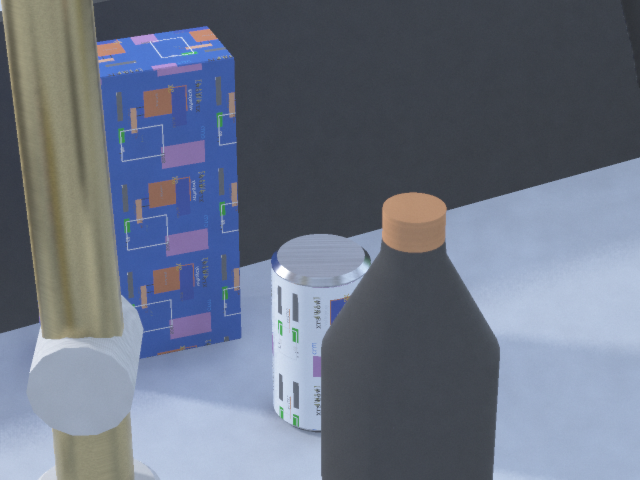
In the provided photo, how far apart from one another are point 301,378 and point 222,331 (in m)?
0.133

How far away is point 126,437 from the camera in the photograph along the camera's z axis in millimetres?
1079

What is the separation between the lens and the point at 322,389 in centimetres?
88.7

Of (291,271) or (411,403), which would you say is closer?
(411,403)

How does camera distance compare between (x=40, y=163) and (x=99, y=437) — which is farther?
(x=99, y=437)

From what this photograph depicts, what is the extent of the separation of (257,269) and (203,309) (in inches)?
4.75

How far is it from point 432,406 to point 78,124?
0.847 feet

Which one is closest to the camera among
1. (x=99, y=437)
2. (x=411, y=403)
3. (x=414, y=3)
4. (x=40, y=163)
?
(x=411, y=403)

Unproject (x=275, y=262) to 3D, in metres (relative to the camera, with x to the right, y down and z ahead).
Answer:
(-0.029, 0.015, 1.180)

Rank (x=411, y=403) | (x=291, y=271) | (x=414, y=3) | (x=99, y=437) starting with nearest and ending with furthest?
(x=411, y=403) → (x=99, y=437) → (x=291, y=271) → (x=414, y=3)

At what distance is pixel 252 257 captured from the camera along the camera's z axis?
5.082 feet

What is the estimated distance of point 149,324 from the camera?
4.221 feet

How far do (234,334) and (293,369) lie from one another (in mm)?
131

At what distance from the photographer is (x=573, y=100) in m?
1.654

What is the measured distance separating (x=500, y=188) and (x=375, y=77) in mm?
197

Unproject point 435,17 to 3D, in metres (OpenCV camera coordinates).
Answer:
(0.099, -0.190, 1.533)

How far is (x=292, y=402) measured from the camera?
1.210m

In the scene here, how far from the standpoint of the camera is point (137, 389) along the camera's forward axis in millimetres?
1265

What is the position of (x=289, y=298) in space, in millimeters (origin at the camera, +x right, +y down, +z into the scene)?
(-20, 38, 1171)

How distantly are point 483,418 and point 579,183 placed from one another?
0.692 meters

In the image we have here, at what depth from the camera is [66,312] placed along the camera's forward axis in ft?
3.344

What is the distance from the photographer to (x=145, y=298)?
1.275m
